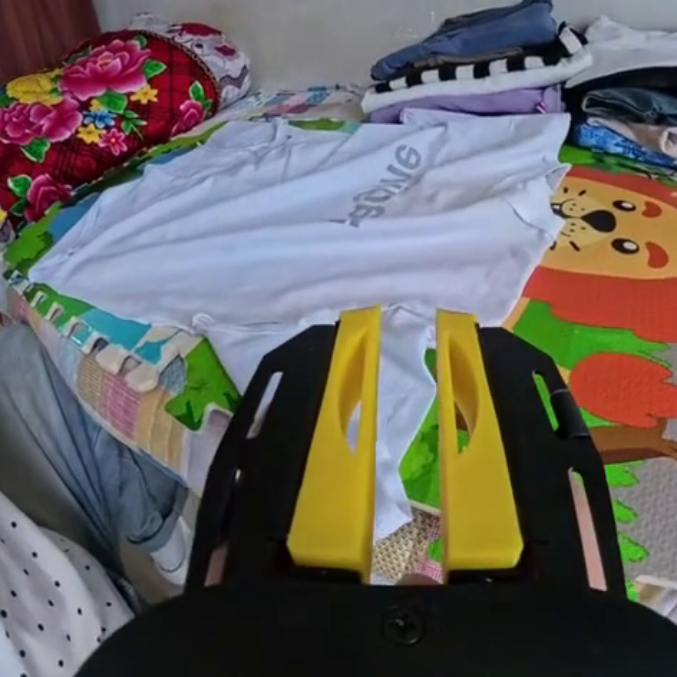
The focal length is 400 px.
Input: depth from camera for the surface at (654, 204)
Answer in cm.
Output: 34.2 cm
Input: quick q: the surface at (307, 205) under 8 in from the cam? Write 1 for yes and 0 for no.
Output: 0
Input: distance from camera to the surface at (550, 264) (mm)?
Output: 304 mm
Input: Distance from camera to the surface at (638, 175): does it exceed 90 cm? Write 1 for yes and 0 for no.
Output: 0
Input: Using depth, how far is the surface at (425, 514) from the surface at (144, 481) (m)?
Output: 0.601 m
